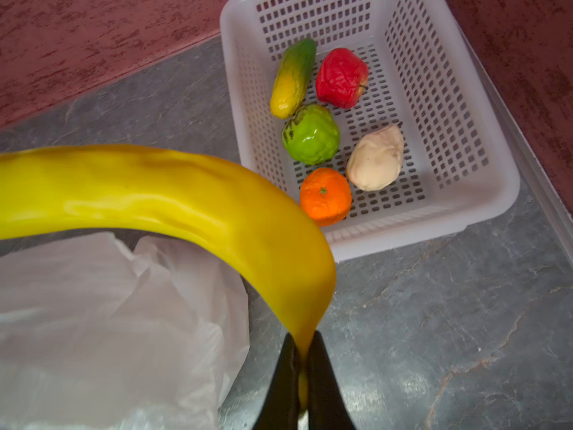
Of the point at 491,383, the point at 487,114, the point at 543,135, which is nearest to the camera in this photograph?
the point at 487,114

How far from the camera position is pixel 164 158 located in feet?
0.344

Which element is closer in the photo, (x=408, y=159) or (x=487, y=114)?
(x=487, y=114)

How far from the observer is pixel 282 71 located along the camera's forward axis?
0.347 meters

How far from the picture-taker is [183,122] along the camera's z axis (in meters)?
0.435

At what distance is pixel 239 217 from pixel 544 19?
457 millimetres

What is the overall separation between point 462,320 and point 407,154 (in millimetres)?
216

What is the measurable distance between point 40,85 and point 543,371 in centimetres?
90.0

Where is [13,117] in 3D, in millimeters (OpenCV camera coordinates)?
(-560, -188, 522)

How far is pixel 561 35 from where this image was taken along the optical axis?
27.0 cm

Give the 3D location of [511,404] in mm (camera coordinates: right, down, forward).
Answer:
(261, 205, 270)

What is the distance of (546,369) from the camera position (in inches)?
10.59

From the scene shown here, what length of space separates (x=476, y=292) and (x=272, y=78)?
421mm

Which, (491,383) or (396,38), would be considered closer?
(491,383)

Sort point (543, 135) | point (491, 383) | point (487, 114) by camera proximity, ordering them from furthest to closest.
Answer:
1. point (543, 135)
2. point (491, 383)
3. point (487, 114)

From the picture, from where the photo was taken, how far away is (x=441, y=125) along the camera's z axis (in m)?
0.287

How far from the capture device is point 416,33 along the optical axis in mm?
298

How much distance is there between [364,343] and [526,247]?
239mm

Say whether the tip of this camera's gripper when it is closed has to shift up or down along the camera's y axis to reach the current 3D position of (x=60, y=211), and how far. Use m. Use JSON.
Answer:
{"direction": "up", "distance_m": 0.049}

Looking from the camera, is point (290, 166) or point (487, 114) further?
point (290, 166)

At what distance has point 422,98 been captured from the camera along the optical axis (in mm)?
308

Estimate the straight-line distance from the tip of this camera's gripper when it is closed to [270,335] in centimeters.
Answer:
26.7

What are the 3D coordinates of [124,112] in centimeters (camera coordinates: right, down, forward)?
(-30.3, -18.1, 46.6)

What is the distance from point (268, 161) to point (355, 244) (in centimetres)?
16.0

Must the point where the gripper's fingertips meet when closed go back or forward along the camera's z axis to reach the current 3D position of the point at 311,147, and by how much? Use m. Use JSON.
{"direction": "forward", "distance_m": 0.208}

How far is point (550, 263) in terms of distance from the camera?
286mm

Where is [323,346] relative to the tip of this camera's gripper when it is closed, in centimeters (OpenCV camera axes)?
(0.9, -0.5, -1.1)
